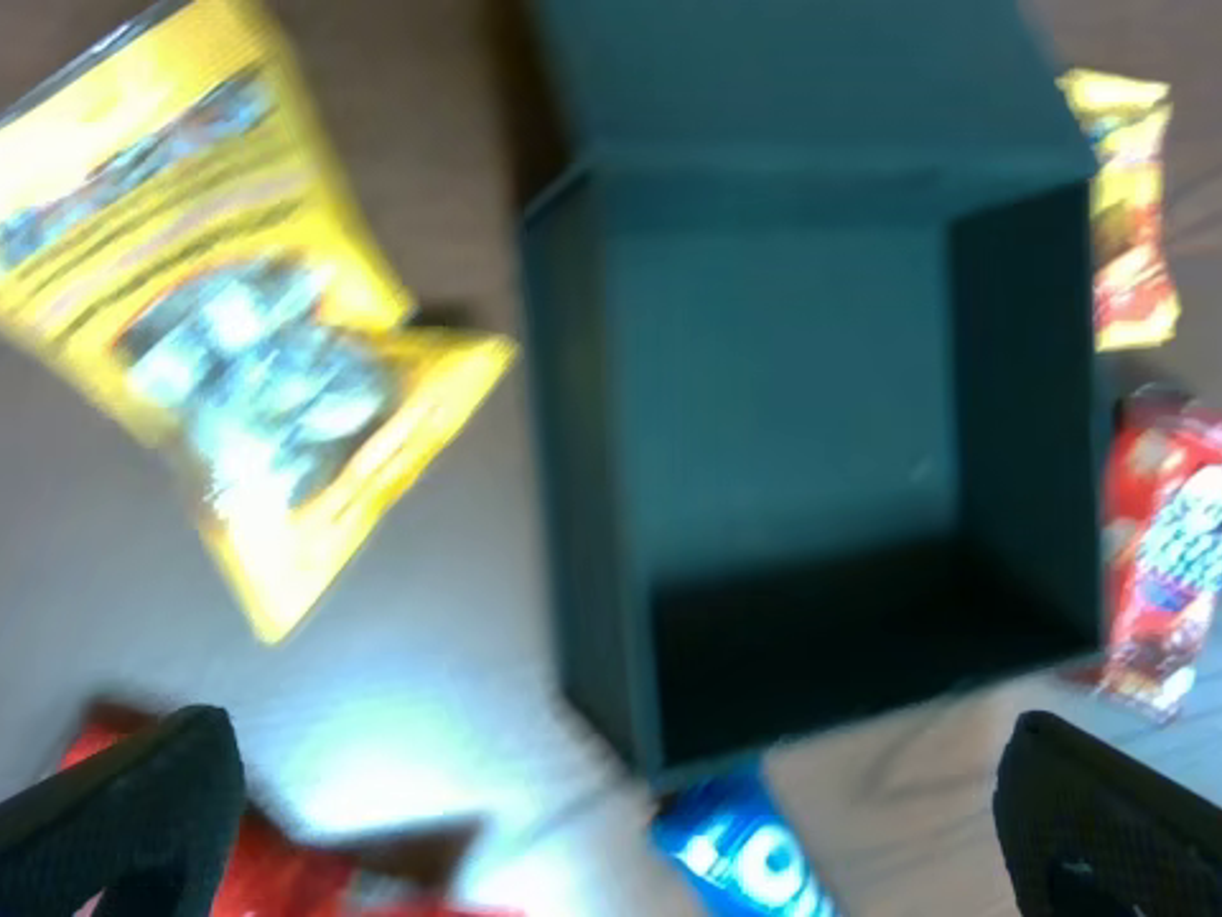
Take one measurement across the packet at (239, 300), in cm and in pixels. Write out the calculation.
Real size ≈ 15.4 cm
Opposite edges: (44, 84), (406, 484)
Size in the image = √((406 - 44)² + (484 - 84)²) = 539 px
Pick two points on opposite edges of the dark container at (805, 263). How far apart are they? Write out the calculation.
Real size ≈ 20.5 cm
Opposite edges: (535, 397), (1092, 364)
Size in the image = √((1092 - 535)² + (397 - 364)²) = 558 px
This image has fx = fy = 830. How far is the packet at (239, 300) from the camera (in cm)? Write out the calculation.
Distance from the camera = focal length · real size / size in the image = 830 · 15.4 / 539 = 23.7 cm
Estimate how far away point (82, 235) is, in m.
0.23
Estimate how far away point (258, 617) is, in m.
0.28
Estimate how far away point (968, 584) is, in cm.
36.8
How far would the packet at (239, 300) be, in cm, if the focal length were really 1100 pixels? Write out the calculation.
Distance from the camera = focal length · real size / size in the image = 1100 · 15.4 / 539 = 31.4 cm
